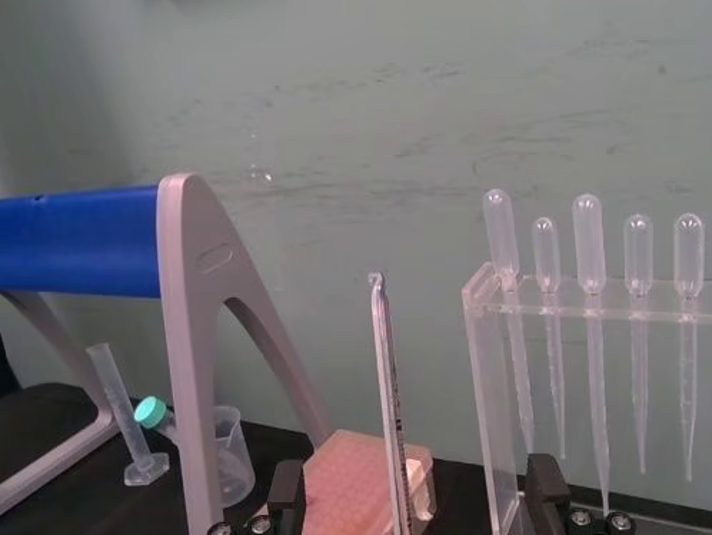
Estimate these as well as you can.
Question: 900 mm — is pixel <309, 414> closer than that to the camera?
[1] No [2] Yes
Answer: 2

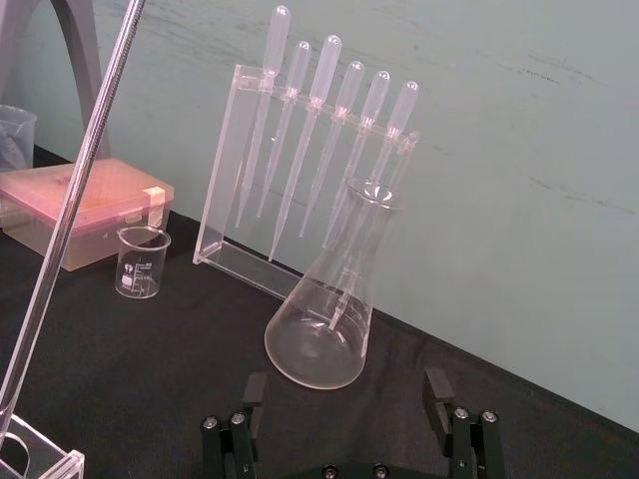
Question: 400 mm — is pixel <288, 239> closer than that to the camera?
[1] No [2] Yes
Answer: 1

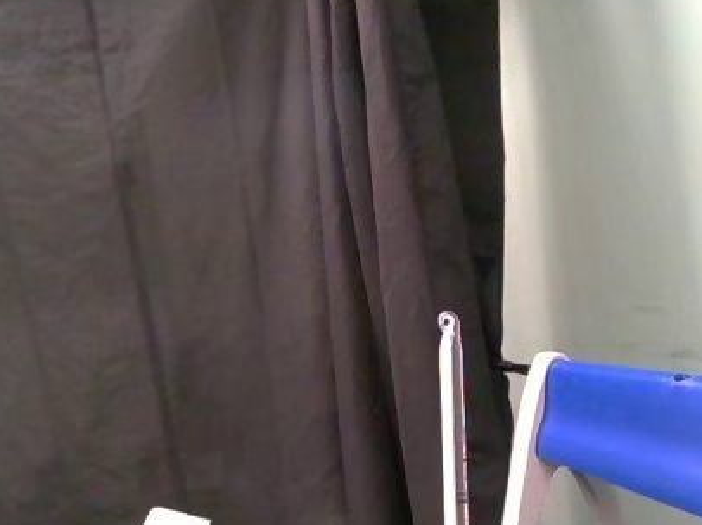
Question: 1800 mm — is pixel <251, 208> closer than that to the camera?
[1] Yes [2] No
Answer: 1

